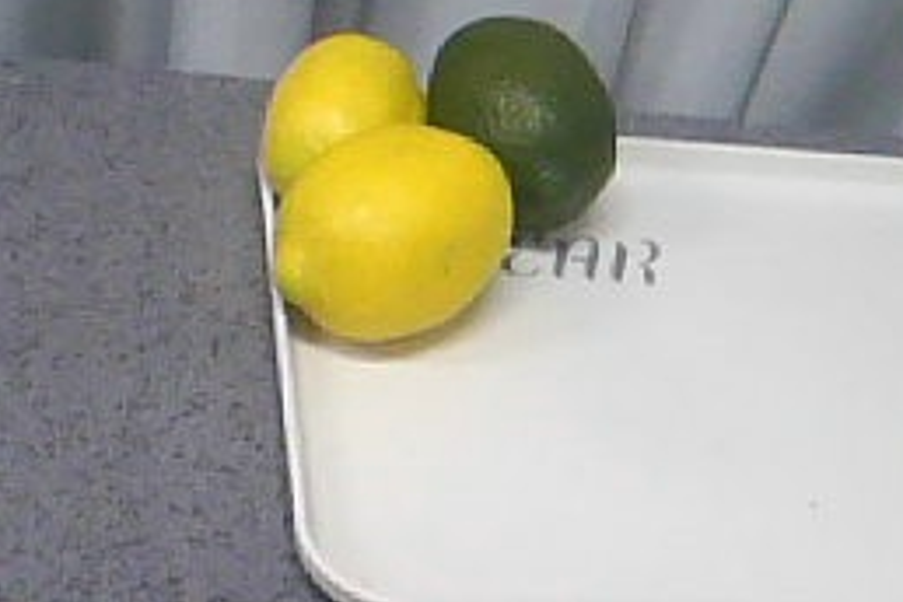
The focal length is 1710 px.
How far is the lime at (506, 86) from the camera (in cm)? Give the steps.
Real size ≈ 7.4 cm
Edge pixels: (459, 28), (593, 194)
Apparent size = √((593 - 459)² + (194 - 28)²) = 213 px
Distance = focal length × real size / apparent size = 1710 × 7.4 / 213 = 59.4 cm
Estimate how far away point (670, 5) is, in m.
0.689
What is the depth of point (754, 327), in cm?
58.2
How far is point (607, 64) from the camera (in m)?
0.696
